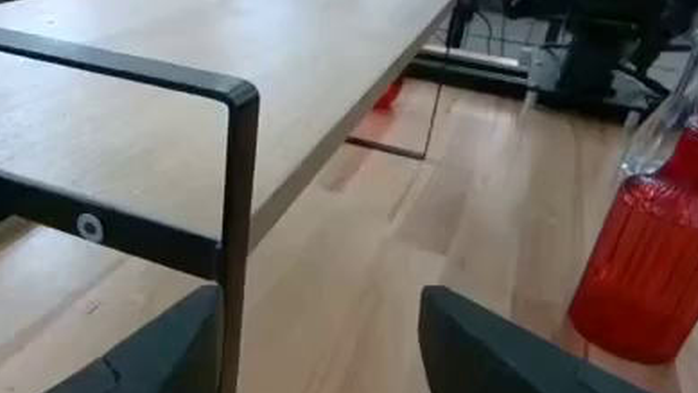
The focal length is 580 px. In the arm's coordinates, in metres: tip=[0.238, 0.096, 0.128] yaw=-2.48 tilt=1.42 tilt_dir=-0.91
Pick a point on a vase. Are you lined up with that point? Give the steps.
Vase: pixel (677, 225)
Spot straight below the gripper: below the image
Gap right in the image ≈ 0.186 m
Gap up in the image ≈ 0.156 m
Image right, in the arm's axes = (cos(yaw), sin(yaw)) = (cos(-2.48), sin(-2.48)) = (-0.789, -0.614)
Image up, in the arm's axes = (-sin(yaw), cos(yaw)) = (0.614, -0.789)
Move = gap right × image right + gap up × image up = 0.186 × (-0.789, -0.614) + 0.156 × (0.614, -0.789) = (-0.051, -0.237) m
Goal = tip + move = (0.238, 0.096) + (-0.051, -0.237) = (0.187, -0.141) m
Length of the move = √((-0.051)² + (-0.237)²) = 0.242 m
Lined up (within 0.02 m)? 0.242 ≥ 0.02, so no
